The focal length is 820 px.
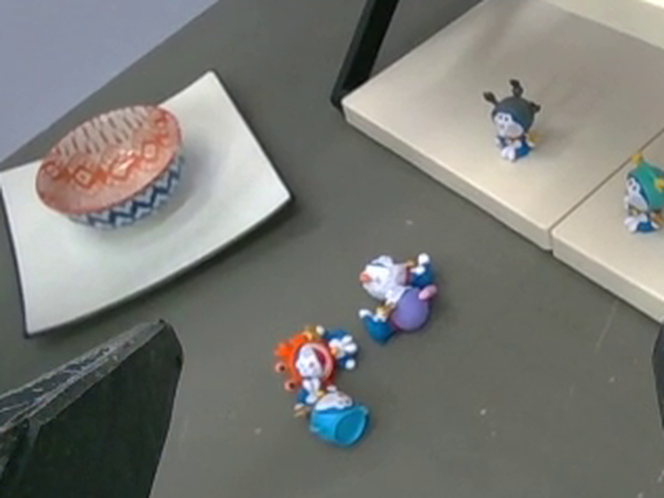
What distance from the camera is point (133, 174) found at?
0.702 m

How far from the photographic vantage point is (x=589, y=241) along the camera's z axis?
0.507 meters

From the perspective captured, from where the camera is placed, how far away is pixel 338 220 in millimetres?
624

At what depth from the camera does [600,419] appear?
0.457m

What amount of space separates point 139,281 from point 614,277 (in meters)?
0.342

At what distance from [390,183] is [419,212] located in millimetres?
42

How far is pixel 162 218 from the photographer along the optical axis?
664mm

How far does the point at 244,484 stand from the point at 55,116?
52.3 cm

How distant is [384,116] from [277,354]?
21.1cm

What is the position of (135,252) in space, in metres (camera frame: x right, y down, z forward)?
(-0.148, 0.002, 0.650)

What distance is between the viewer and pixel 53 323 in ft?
2.012

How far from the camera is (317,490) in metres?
0.486

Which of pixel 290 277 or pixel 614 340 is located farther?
pixel 290 277

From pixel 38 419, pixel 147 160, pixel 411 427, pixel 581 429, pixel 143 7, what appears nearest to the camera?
pixel 38 419

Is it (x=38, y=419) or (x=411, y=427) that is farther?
(x=411, y=427)

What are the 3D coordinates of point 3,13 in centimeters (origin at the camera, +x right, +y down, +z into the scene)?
(-30.6, -22.2, 80.5)

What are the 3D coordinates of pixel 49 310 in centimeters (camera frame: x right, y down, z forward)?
(-20.3, 4.4, 62.6)

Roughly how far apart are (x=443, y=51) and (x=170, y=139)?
234mm

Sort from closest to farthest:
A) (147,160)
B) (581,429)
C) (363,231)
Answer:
(581,429)
(363,231)
(147,160)

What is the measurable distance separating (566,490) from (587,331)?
0.104m

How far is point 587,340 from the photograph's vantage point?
1.615 feet

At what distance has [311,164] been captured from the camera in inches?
26.57

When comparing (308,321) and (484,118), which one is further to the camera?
(484,118)
